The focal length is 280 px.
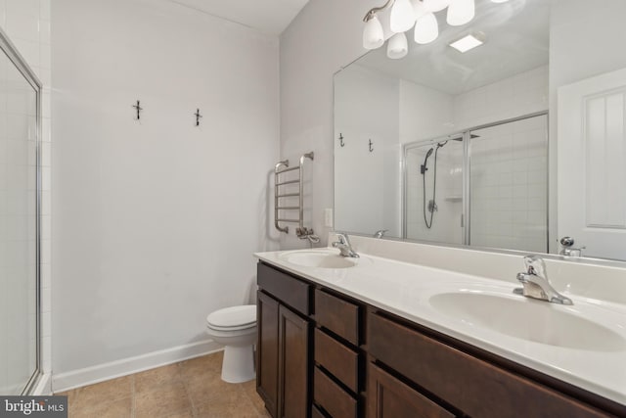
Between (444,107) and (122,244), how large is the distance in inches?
82.9

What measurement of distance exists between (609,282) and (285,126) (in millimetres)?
2171

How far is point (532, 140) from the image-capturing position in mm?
972

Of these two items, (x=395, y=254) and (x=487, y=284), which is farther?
(x=395, y=254)

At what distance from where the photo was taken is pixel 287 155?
2.42 metres

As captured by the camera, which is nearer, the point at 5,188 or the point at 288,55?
the point at 5,188

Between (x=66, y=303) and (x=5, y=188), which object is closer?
(x=5, y=188)

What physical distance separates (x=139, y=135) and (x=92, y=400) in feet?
5.41

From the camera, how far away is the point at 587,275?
0.82 m

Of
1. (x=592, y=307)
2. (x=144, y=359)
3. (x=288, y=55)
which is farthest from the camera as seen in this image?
(x=288, y=55)

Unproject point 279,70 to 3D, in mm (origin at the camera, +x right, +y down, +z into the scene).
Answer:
(-300, -1228, 2537)

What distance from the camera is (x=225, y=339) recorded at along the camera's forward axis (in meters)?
1.74

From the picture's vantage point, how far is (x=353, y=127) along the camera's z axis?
5.74ft

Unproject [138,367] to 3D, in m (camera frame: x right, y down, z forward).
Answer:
(-1.19, 1.08, 1.95)

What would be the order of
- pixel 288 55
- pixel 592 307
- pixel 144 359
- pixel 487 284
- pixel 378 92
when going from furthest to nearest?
pixel 288 55, pixel 144 359, pixel 378 92, pixel 487 284, pixel 592 307

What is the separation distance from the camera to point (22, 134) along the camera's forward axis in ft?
5.01

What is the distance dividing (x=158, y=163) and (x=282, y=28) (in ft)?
4.96

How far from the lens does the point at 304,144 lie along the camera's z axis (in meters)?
2.18

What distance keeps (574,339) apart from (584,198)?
430 millimetres

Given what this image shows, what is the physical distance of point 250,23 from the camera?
7.58ft

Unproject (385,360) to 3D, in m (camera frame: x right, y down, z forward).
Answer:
(0.20, 0.42, 0.79)

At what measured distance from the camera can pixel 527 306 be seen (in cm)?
79

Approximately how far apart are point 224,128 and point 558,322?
88.6 inches
